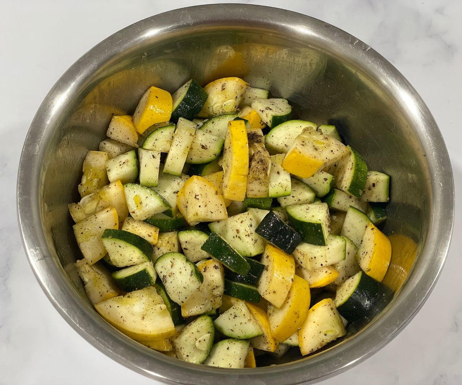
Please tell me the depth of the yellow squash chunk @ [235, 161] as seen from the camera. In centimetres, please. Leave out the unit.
40
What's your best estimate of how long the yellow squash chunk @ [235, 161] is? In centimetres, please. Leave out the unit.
5
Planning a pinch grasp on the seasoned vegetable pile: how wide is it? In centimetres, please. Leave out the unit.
19
